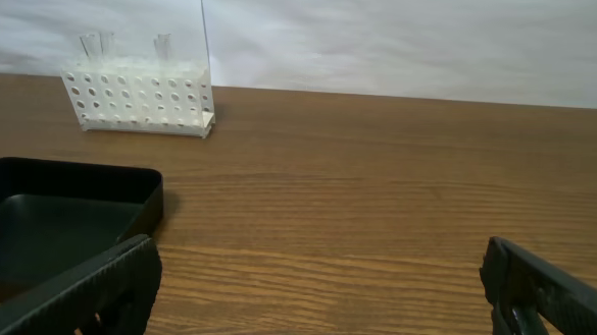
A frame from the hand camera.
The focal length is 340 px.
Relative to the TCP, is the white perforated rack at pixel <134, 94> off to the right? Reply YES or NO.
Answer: NO
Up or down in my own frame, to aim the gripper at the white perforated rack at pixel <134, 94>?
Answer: down
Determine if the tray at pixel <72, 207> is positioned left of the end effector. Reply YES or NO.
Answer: YES
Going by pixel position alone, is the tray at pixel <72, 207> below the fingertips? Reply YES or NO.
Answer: NO
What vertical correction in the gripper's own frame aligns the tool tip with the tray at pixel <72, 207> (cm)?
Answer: 13.2 cm down
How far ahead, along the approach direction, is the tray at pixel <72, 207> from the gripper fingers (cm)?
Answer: around 19.3 cm
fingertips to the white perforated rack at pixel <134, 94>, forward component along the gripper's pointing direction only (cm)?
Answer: around 34.5 cm
